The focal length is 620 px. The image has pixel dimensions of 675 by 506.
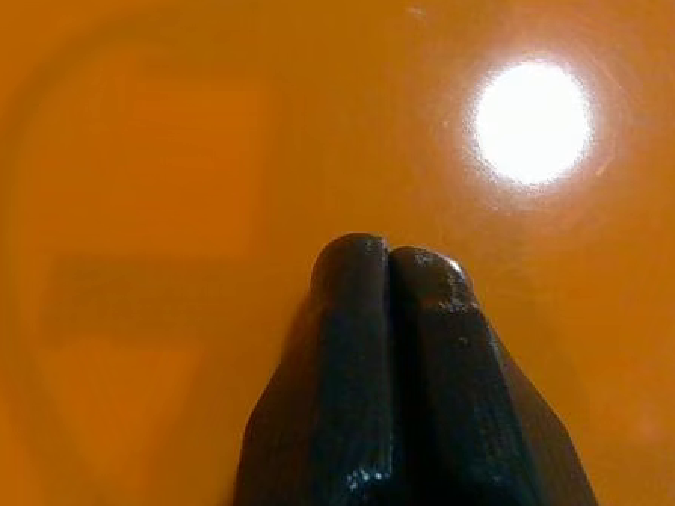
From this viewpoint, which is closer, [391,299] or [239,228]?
[391,299]

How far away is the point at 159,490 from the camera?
9.7 centimetres

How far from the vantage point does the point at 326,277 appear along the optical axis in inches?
3.30

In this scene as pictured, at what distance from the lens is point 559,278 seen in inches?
4.23

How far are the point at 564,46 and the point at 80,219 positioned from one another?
9.6 cm

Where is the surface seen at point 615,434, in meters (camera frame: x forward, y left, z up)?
(0.100, -0.045, -0.029)

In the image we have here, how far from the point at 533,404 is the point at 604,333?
0.05 meters

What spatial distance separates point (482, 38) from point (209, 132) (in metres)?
0.06

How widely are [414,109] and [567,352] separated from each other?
0.05 metres

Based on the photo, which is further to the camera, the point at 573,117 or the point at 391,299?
the point at 573,117

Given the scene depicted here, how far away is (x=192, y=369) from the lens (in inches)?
4.07

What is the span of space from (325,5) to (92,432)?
8.8 cm

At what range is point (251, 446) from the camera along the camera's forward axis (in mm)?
65

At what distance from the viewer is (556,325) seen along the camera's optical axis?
4.16 inches

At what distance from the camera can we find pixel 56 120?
11.3 cm

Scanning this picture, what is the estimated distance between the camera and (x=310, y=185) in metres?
0.11

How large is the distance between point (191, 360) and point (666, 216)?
8.8cm

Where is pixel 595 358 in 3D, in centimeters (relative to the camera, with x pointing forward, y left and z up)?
(10.4, -4.4, -1.8)

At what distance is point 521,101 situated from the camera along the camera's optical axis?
11.4 centimetres

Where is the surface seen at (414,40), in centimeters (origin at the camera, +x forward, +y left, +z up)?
(11.7, -1.5, 4.1)

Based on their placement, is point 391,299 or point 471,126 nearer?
point 391,299
